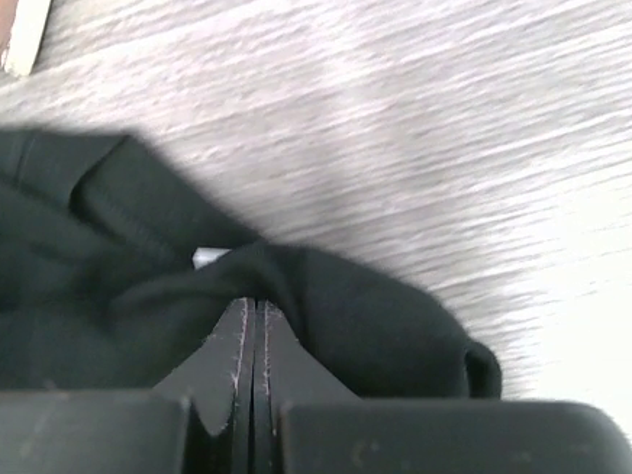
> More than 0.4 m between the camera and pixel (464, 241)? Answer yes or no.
no
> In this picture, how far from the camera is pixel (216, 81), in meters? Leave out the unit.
0.171
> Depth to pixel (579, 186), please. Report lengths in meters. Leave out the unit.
0.155
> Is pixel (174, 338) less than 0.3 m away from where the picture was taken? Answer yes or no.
yes
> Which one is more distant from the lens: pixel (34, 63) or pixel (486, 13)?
pixel (34, 63)
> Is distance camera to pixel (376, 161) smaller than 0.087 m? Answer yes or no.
no
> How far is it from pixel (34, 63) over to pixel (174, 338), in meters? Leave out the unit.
0.106
